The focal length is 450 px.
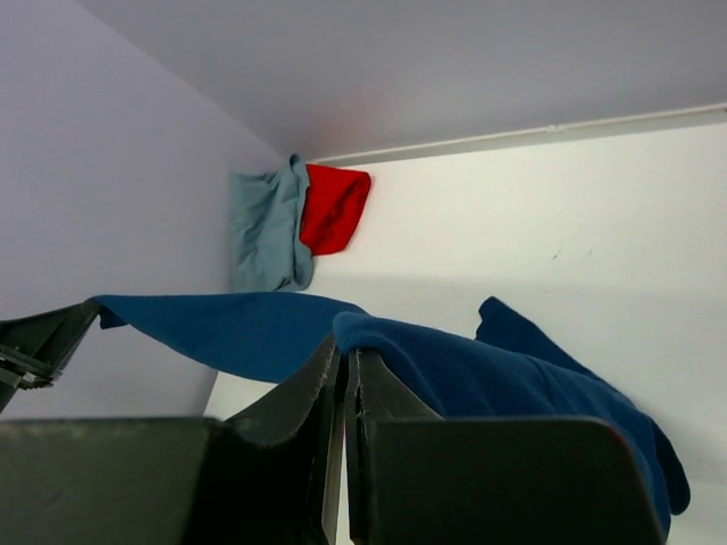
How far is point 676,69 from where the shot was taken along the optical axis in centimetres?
53.8

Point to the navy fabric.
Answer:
[499,369]

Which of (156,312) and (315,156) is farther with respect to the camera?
(315,156)

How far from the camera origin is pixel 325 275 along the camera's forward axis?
0.873 metres

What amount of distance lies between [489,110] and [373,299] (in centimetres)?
36.1

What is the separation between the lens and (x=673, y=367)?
1.620 feet

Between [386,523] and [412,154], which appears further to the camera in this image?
[412,154]

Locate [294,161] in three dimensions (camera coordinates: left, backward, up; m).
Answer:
(0.156, -0.989, 0.252)

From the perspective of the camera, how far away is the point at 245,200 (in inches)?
37.69

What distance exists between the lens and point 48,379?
0.431 metres

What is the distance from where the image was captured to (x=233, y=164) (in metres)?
0.977

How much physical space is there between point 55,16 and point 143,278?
0.449m

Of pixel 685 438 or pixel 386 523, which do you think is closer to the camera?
pixel 386 523

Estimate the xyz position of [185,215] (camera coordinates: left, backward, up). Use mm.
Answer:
(364, -905, 123)

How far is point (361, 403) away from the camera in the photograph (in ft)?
0.273

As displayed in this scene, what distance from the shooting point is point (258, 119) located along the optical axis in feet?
3.104

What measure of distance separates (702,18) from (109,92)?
864 millimetres

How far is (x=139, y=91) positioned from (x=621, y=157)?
2.675 feet
